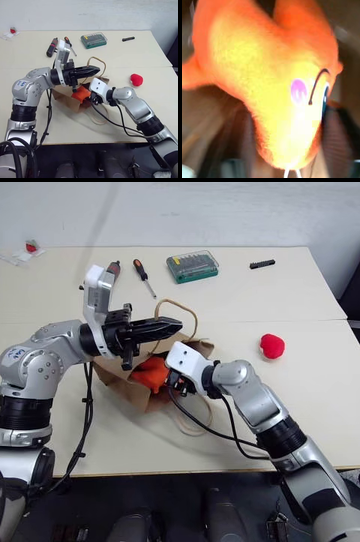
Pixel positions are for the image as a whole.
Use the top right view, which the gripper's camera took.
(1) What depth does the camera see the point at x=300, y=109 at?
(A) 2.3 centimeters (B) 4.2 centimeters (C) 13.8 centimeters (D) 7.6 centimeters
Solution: D
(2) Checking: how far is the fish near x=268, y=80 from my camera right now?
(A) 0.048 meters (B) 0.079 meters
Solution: B
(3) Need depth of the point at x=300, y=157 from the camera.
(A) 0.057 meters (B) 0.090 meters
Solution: B
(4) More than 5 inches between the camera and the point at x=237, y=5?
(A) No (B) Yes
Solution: A
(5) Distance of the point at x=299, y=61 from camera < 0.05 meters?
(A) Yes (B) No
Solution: B
